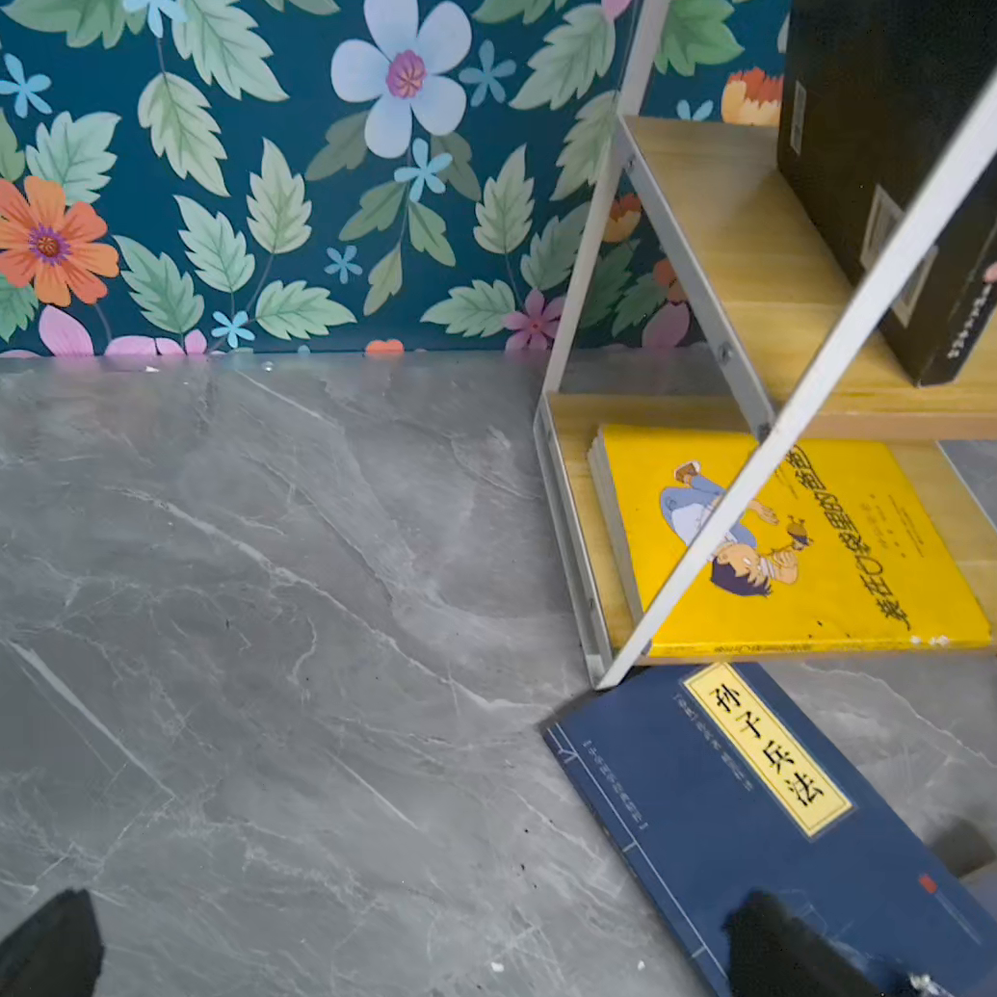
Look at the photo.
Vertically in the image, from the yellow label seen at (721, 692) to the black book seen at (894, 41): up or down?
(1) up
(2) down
1
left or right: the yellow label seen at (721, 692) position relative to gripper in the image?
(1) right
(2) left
1
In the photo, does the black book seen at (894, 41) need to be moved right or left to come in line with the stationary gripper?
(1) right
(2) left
2
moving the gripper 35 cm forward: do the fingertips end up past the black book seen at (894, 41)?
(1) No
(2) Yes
2
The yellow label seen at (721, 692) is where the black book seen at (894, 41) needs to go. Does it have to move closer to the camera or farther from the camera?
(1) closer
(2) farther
2
